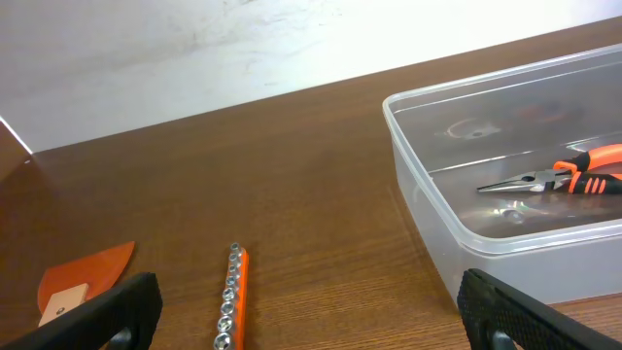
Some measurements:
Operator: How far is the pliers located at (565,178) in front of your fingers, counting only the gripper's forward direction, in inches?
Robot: About 7.5 inches, forward only.
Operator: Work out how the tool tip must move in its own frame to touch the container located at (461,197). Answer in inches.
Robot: Move the gripper 5.9 inches to the right, 3.4 inches down and 8.1 inches forward.
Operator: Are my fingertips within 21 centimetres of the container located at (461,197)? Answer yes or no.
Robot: no
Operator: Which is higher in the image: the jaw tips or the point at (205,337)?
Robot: The jaw tips are higher in the image.
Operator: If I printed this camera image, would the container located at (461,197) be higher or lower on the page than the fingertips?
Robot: The container located at (461,197) is higher in the camera image.
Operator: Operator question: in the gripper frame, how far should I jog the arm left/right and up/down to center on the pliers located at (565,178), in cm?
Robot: The alignment correction needed for the pliers located at (565,178) in the tool frame is 23.6 centimetres to the right and 5.8 centimetres down.
